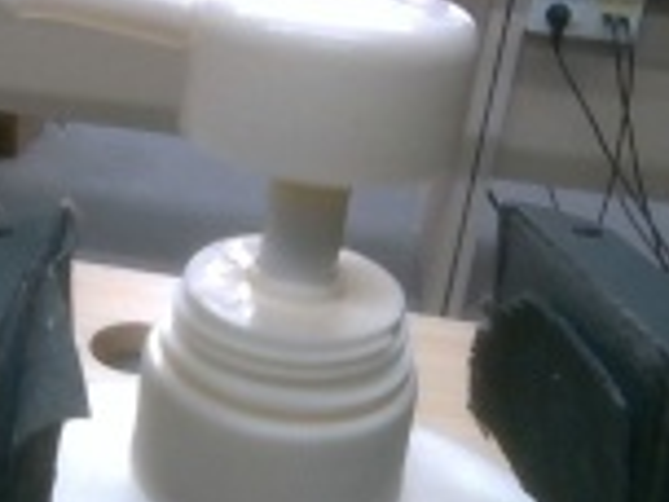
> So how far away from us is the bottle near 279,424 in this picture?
92mm
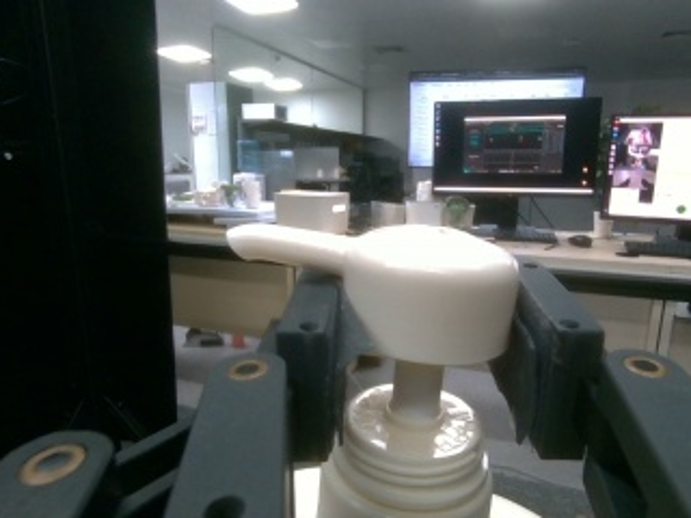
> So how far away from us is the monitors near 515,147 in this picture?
1728mm
